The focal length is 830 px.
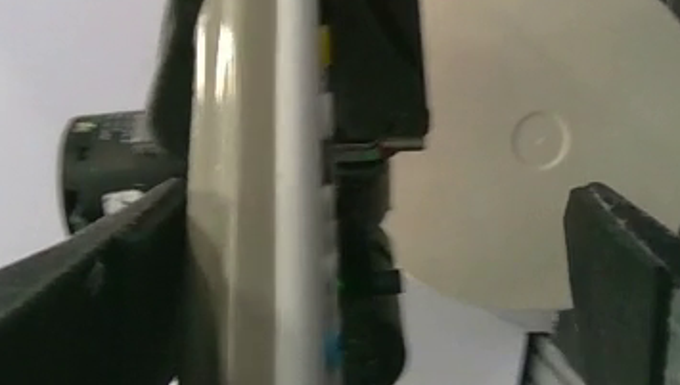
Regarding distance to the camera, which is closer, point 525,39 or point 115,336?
point 115,336

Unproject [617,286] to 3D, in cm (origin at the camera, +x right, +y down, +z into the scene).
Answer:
(3.9, 1.3, 11.5)

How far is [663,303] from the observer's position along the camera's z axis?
0.094 meters

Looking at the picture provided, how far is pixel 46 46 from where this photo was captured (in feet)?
2.361

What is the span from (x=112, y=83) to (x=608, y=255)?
0.663 meters

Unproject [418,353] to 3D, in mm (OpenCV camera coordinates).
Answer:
(77, 152, 813)

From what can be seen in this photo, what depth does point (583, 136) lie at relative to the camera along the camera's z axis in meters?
0.515

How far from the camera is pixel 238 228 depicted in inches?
4.65

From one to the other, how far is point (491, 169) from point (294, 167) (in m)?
0.404

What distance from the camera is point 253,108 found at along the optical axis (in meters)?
0.125

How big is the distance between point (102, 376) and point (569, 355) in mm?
679

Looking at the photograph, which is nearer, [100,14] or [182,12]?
[182,12]

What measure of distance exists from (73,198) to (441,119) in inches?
9.94

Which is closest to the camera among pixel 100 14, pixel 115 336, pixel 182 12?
pixel 115 336

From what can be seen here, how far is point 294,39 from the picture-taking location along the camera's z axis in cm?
13.0

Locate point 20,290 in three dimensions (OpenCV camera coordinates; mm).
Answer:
(-35, 11, 98)

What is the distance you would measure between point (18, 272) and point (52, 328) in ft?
0.036

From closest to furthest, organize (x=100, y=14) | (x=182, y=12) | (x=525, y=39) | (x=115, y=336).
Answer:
(x=115, y=336), (x=182, y=12), (x=525, y=39), (x=100, y=14)

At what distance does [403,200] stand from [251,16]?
15.06 inches

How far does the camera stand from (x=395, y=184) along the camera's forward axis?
50.6cm

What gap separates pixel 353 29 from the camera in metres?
0.181

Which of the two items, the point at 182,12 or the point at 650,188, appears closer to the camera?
the point at 182,12

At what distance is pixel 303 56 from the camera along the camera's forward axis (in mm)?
130
